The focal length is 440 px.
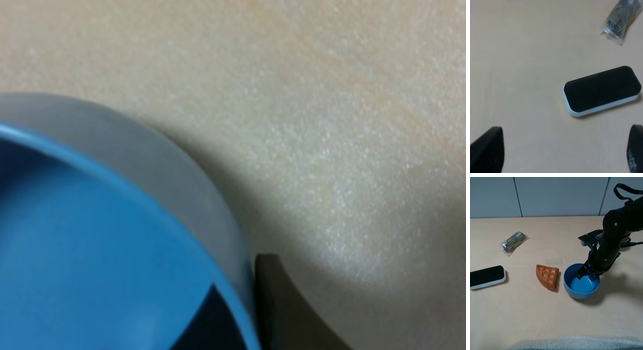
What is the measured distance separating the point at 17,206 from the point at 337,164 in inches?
3.86

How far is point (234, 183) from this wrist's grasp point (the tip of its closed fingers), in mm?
36

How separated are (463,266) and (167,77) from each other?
0.356ft

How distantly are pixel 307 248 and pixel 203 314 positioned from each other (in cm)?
6.2

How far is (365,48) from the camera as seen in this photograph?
12.4 cm

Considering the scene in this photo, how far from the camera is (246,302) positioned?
0.315 feet

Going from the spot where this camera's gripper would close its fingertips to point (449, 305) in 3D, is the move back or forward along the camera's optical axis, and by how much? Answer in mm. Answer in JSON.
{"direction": "forward", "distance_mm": 23}

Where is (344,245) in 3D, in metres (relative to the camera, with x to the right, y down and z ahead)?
(0.036, 0.022, 0.141)

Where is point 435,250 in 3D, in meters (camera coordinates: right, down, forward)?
(0.063, 0.023, 0.138)

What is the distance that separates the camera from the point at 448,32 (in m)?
0.12

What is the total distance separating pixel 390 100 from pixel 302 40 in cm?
3.0

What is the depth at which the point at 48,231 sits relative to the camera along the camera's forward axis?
0.449 ft

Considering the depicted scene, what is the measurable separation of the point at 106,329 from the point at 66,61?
3.32 inches

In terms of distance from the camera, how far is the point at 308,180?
0.14 meters

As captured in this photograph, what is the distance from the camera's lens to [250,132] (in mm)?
134

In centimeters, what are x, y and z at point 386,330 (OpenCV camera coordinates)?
(5.2, 5.1, 14.8)

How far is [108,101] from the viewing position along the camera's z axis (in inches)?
5.34

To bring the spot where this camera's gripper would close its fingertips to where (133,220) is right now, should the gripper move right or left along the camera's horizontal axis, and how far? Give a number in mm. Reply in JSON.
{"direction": "left", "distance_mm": 35}

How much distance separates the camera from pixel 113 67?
0.435ft

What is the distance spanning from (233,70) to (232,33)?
0.034ft

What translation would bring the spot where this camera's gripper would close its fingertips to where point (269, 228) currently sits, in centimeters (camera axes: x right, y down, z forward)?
(0.8, -1.4, 2.2)

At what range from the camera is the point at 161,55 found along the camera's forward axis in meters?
0.13
